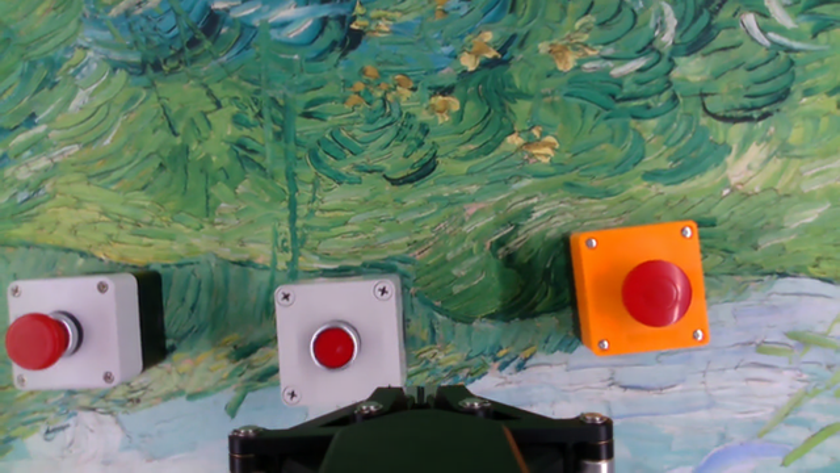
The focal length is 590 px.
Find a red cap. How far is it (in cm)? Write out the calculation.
Position in the image: (36, 335)
Edge pixels: (8, 328), (62, 355)
Size in pixels = sqrt((62 - 8)^2 + (355 - 328)^2) = 60 px
Physical size ≈ 3.5 cm
Depth = focal length * physical size / size in pixels = 590 * 3.5 / 60 = 34.4 cm
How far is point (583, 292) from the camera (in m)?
0.380
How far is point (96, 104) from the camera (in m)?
0.450
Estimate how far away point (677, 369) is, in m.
0.436
